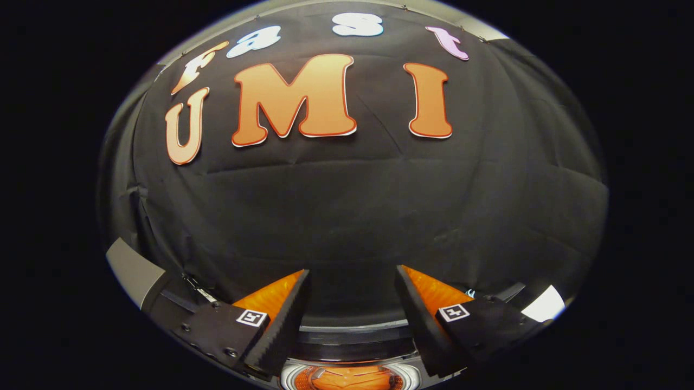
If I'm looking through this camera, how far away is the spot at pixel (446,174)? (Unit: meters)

I'd say 0.522 m.

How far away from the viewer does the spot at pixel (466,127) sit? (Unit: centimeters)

It's roughly 47.0 cm from the lens.

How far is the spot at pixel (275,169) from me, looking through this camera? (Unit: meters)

0.463 m from the camera.

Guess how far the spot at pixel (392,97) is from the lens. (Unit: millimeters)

Estimated at 424 mm.

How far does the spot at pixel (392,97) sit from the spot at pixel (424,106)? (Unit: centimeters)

Somewhere around 10.7 cm.

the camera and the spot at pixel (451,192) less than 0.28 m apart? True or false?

False

